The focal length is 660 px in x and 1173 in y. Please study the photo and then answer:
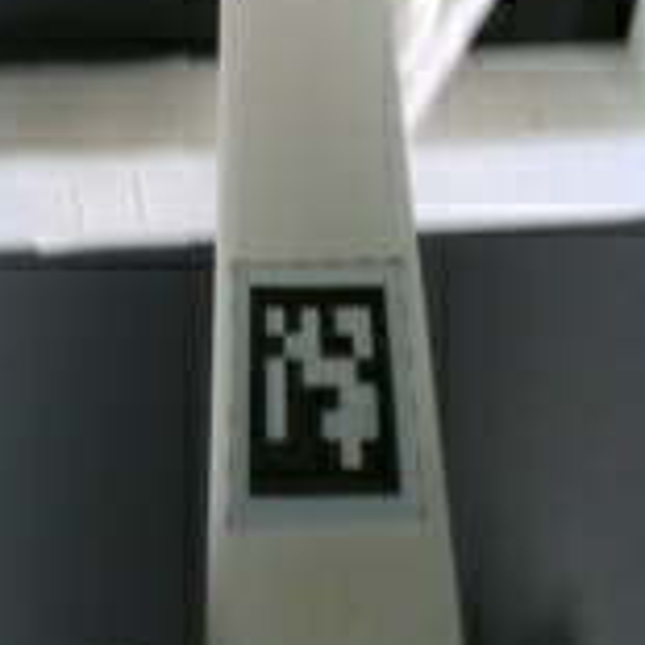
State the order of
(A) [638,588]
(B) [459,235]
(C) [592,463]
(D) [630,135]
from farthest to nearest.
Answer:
(A) [638,588], (C) [592,463], (B) [459,235], (D) [630,135]

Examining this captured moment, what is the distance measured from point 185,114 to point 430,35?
80 millimetres

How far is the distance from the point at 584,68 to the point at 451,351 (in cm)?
9.3

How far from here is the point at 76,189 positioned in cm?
21.0

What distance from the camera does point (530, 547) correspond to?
36.6 centimetres

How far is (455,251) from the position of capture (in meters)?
0.275

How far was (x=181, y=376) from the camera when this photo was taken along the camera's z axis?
0.967 ft

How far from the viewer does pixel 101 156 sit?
8.17 inches

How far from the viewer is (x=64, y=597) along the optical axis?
361mm

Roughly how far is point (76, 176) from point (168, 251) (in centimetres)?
6.0

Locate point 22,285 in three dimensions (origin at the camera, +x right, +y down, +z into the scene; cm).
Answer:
(-12.4, -0.9, 26.7)

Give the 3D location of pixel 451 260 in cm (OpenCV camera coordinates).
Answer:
(5.3, -1.5, 27.7)

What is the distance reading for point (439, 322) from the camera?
291 mm

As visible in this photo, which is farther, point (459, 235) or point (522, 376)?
point (522, 376)

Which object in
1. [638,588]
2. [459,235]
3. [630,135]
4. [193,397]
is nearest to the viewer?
[630,135]

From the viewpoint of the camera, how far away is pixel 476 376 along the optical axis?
1.008 ft

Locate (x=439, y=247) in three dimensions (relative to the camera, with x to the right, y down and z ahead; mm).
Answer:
(48, -17, 274)

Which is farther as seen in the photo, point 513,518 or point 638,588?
point 638,588

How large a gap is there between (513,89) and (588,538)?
0.196m

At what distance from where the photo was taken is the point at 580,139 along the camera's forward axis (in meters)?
0.217

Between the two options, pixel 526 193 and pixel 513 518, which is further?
pixel 513 518
